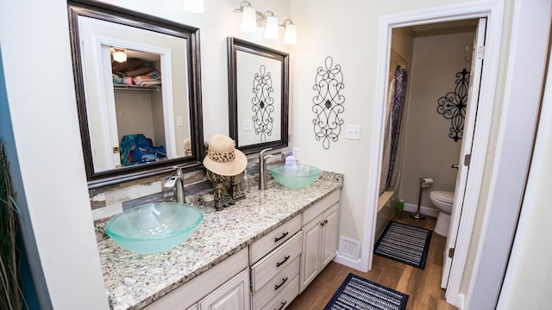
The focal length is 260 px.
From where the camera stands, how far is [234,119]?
1884 millimetres

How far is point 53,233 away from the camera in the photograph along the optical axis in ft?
2.01

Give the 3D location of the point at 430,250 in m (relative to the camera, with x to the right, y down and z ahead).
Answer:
(1.63, 1.01, 2.73)

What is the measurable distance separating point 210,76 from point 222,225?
3.14 ft

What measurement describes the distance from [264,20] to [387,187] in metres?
2.54

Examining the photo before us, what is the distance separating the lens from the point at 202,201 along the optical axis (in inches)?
64.9

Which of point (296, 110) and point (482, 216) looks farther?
point (296, 110)

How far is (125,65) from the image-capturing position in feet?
4.21

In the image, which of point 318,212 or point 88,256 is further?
point 318,212

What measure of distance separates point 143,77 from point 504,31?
2.13 metres

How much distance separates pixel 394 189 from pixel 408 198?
16.4 inches

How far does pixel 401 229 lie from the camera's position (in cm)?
318

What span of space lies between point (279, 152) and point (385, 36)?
1.28m

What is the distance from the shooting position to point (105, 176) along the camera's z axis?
1.24 metres

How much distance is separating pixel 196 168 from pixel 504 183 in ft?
5.26

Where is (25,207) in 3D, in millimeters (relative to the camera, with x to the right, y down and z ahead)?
(-562, 119, 581)

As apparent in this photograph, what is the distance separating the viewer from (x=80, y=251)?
2.19 feet

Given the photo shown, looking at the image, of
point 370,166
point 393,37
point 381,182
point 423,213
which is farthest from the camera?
point 423,213

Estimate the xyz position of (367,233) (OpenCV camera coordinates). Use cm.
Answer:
(80, 69, 227)

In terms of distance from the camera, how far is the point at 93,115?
1193 millimetres

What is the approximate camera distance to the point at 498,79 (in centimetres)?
162

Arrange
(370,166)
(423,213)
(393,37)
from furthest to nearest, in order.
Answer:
1. (423,213)
2. (393,37)
3. (370,166)

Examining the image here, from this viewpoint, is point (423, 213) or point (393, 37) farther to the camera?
point (423, 213)
